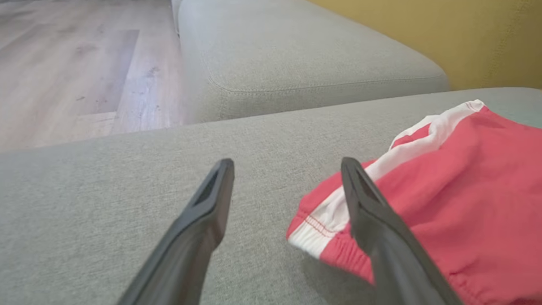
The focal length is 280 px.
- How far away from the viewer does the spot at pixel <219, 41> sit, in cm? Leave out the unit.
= 62.3
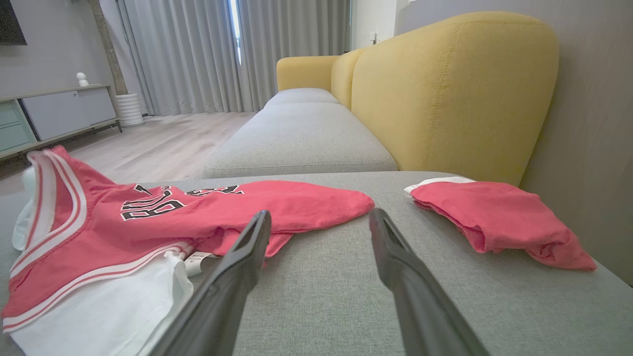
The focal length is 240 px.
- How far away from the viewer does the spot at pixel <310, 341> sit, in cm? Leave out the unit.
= 18.9
